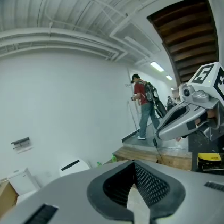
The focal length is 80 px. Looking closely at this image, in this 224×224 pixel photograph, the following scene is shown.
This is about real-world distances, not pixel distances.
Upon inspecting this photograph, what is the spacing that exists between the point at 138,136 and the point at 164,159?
40.20 inches

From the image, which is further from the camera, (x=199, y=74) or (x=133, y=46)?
(x=133, y=46)

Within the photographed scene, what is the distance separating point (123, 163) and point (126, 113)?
2.179 m

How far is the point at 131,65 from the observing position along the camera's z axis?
107.72 inches

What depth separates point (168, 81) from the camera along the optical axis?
13.922 ft

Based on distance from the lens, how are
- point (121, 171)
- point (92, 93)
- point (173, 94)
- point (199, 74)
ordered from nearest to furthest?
point (121, 171), point (199, 74), point (92, 93), point (173, 94)

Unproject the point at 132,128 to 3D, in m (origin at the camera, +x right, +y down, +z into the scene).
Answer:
(0.580, 0.485, 2.271)

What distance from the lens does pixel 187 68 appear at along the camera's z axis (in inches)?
60.59

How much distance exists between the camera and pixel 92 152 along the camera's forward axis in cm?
153.4

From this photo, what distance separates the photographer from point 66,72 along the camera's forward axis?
1500mm

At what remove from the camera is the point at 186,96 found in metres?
0.134

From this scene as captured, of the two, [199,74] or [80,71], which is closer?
[199,74]

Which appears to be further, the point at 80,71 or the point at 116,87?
the point at 116,87

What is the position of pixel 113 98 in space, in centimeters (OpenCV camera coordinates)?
(2.1, -34.9, 205.2)

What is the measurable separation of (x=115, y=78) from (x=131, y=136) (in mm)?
1703

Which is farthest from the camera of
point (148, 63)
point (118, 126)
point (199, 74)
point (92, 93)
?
point (148, 63)

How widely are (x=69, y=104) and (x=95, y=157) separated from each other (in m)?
1.145

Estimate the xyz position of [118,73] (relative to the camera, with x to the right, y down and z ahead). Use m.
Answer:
(0.167, -1.141, 2.313)

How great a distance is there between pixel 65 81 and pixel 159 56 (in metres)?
2.957

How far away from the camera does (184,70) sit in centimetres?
163.5

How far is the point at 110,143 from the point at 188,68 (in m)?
2.977

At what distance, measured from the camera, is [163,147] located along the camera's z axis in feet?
3.720

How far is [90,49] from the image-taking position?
1.693m
